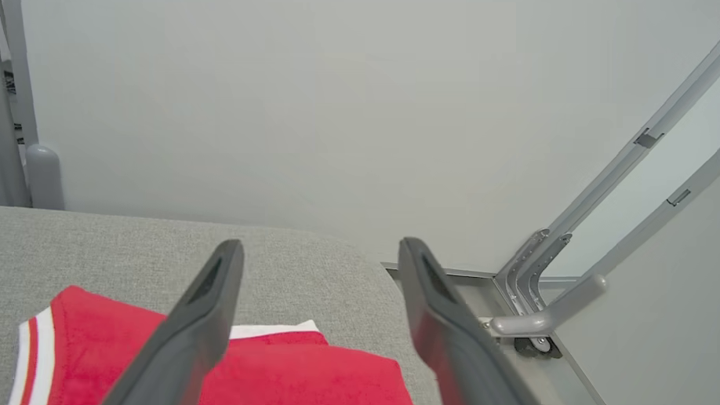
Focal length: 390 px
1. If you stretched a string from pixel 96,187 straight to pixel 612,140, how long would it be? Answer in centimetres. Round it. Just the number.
87
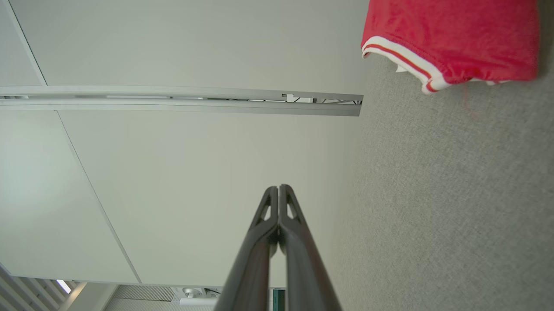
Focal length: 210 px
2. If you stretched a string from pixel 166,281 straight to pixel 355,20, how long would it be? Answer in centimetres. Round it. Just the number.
125
